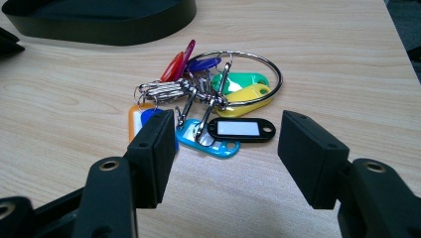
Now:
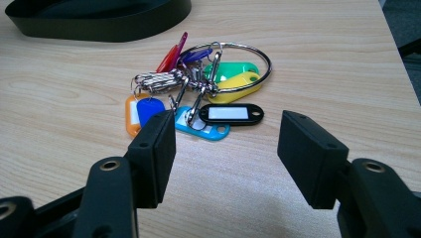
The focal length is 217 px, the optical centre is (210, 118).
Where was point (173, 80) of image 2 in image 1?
[179, 91]
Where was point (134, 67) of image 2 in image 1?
[137, 74]
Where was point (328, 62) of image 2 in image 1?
[340, 76]
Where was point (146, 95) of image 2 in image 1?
[150, 105]
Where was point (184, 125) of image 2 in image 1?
[191, 140]
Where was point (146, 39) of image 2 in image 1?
[149, 43]
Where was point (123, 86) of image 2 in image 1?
[126, 94]
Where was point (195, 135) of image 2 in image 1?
[202, 151]
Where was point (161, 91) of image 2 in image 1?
[166, 101]
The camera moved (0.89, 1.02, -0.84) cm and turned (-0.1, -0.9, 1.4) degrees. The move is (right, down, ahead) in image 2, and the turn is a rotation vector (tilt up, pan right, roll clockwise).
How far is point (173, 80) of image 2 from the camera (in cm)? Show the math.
Match in image 1: (179, 91)
Lens distortion: small
Without the rotation = (179, 91) rotated by (0.1, 0.9, -1.4) degrees = (182, 91)
Disparity in y = 91 − 80 = 11 px
Pixels from centre = 91 − 118 = -27 px
Depth = (focal length × move down − pixels from centre × move ahead) ÷ disparity = (217 × 1.02 − (-27) × (-0.84)) ÷ 11 = (221.34 − 22.68) ÷ 11 = 198.66 ÷ 11 = 18.1 cm
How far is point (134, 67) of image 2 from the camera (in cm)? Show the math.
Match in image 1: (137, 74)
Lens distortion: small
Without the rotation = (137, 74) rotated by (0.1, 0.9, -1.4) degrees = (140, 76)
Disparity in y = 76 − 67 = 9 px, too small to triangulate
Depth by eye ≈ 22.5 cm
